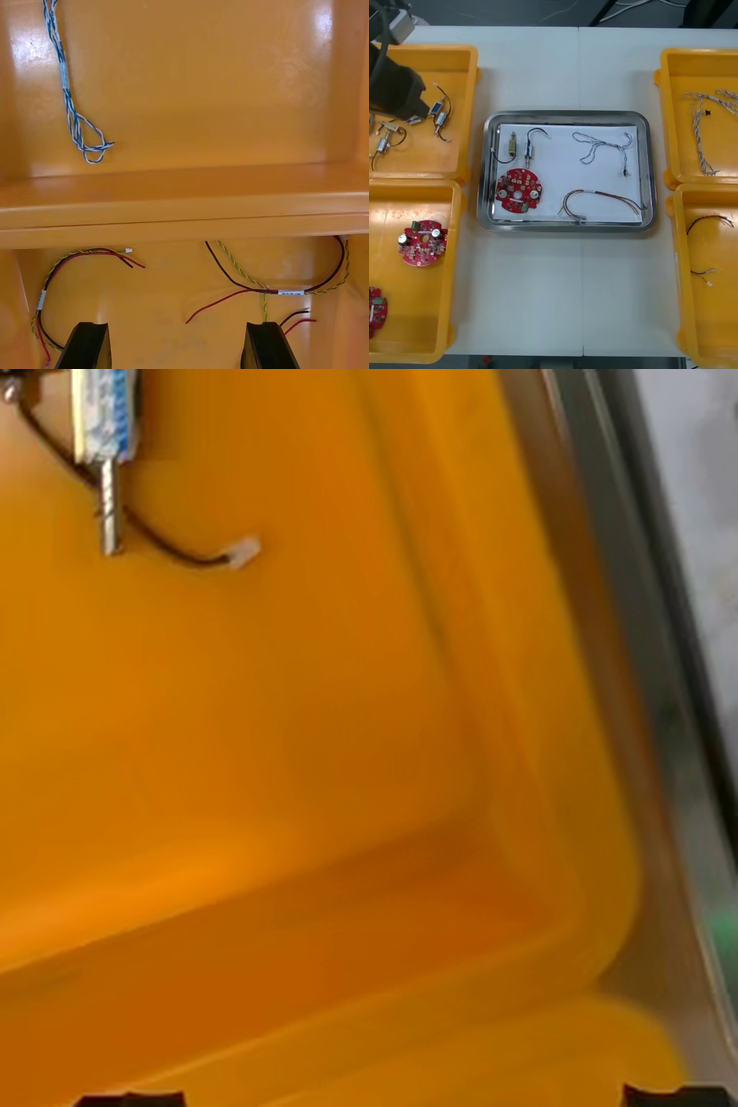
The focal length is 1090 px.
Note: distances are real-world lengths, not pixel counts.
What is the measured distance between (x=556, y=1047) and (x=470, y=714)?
0.281ft

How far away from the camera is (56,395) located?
10.20 inches

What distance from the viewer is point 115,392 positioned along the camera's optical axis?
245 mm

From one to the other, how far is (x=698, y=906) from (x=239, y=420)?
0.561 feet

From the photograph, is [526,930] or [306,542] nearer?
[526,930]

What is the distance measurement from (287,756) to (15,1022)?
0.09 m

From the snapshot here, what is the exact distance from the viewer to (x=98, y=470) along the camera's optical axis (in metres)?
0.26

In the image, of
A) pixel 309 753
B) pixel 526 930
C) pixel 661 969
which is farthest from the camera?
pixel 661 969

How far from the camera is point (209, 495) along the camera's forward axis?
27.0 centimetres

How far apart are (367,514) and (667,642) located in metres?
0.08

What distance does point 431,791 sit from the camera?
0.30m

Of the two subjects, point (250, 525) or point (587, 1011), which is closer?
point (587, 1011)

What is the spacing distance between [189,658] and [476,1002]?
111 mm

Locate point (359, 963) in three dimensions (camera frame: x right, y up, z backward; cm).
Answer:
(-0.2, -5.1, -25.6)

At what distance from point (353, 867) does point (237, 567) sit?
8.6 centimetres

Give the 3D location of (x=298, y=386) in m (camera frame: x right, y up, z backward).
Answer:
(-0.018, 0.087, -0.265)

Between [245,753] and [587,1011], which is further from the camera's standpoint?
[245,753]

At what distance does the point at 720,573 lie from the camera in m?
0.29

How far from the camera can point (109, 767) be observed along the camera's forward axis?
0.946 ft

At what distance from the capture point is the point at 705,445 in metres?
0.28

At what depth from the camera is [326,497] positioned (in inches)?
10.75

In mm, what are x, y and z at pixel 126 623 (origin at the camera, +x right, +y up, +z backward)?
(-62, 30, -278)

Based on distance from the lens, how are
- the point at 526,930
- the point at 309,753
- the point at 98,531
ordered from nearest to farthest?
the point at 526,930 < the point at 98,531 < the point at 309,753
